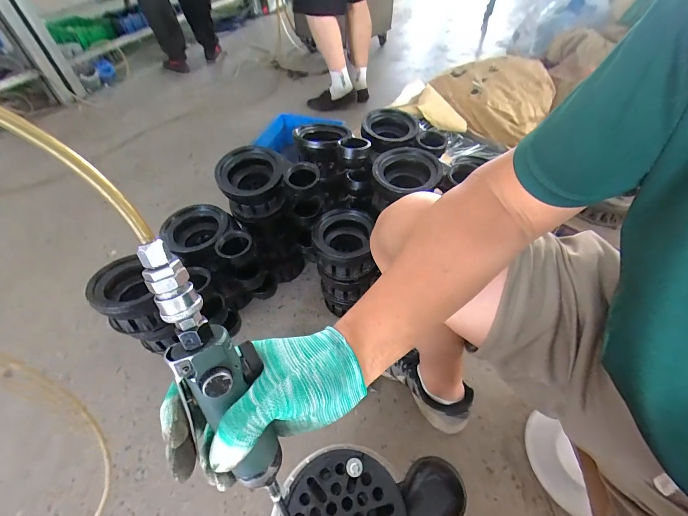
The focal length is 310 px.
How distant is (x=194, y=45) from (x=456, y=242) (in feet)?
8.570

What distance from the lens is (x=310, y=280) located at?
908 millimetres

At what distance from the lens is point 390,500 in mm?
338

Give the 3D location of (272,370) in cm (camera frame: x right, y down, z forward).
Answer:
(-5.2, 8.2, 22.2)

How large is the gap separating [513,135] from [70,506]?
1.607 m

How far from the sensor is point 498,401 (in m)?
0.679

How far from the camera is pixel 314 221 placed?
0.727 m

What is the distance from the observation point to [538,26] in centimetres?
145.6

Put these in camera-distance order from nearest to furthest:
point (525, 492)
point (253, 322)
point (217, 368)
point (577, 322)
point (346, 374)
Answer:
point (217, 368) → point (346, 374) → point (577, 322) → point (525, 492) → point (253, 322)

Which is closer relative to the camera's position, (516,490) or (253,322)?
(516,490)

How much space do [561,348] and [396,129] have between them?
0.638 metres

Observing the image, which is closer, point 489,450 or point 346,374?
point 346,374

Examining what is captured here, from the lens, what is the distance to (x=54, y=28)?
1804mm

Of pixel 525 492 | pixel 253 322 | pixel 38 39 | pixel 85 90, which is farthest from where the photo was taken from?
pixel 85 90

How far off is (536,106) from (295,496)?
55.64 inches

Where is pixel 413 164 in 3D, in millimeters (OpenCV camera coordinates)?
(157, -210, 689)

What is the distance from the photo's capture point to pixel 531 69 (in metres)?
1.154

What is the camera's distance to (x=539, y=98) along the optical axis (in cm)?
115.6

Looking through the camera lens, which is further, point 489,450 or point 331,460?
point 489,450

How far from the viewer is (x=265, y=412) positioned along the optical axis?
20.5 centimetres

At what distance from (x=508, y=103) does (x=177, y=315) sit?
1.361m

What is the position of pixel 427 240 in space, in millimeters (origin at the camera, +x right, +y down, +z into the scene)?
(85, -17, 311)

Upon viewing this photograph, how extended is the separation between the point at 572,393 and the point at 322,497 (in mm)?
324
